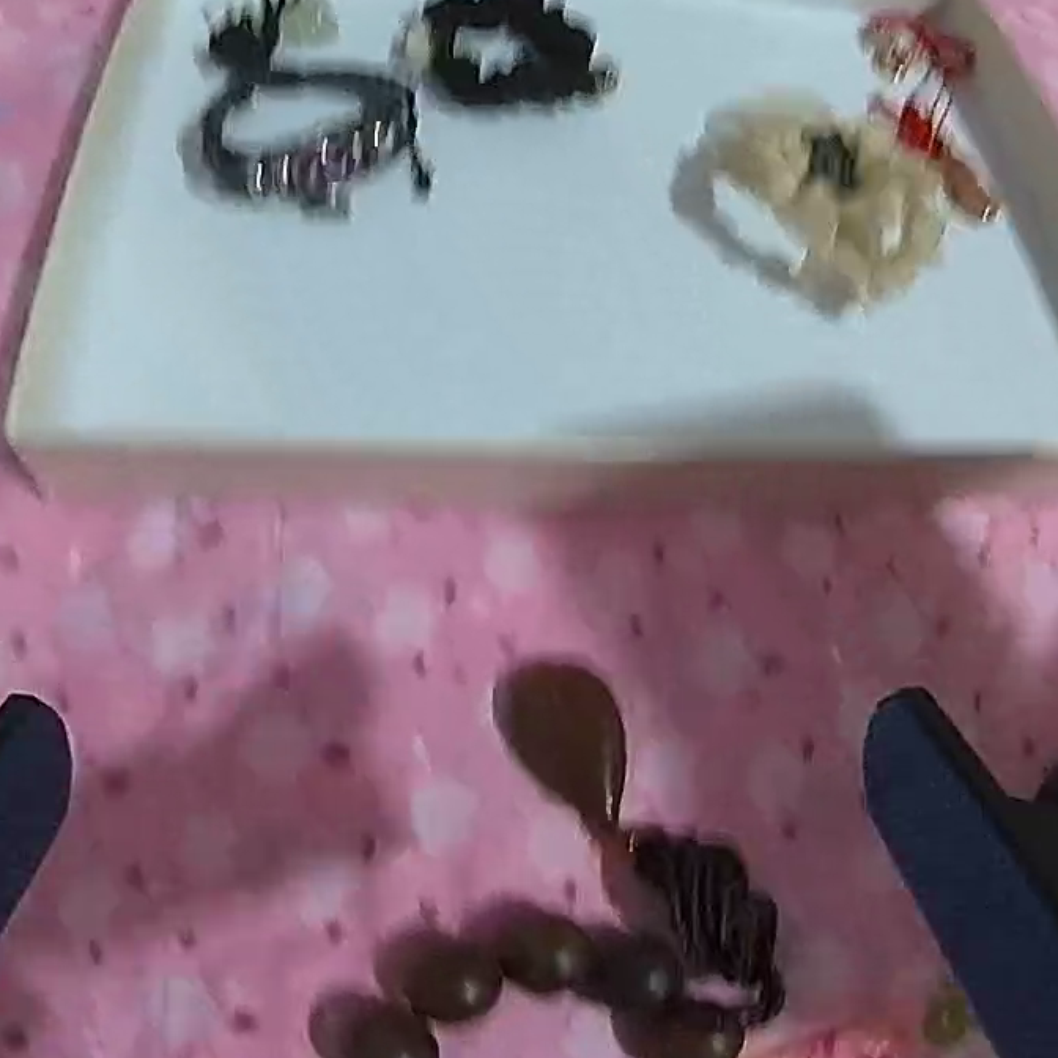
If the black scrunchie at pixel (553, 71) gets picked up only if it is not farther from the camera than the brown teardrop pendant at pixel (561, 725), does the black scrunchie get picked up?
No.
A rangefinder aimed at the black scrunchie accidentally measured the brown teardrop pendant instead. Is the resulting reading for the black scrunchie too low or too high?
Too low.
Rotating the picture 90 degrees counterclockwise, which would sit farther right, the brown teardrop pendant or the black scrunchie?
The brown teardrop pendant.
